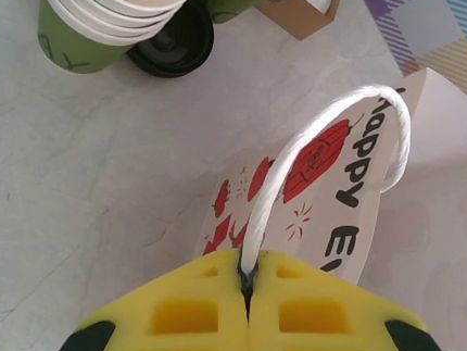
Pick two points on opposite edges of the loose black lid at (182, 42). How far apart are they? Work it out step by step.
Real span ≈ 8.3 cm
Edges: (147, 73), (210, 19)
Span in pixels = √((210 - 147)² + (73 - 19)²) = 83 px
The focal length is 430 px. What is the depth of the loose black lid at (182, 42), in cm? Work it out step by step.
Distance = focal length · real span / span in pixels = 430 · 8.3 / 83 = 43.0 cm
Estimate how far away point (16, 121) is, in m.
0.337
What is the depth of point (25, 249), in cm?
31.6
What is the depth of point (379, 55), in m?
0.629
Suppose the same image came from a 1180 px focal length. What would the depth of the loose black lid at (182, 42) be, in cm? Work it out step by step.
Distance = focal length · real span / span in pixels = 1180 · 8.3 / 83 = 118.0 cm
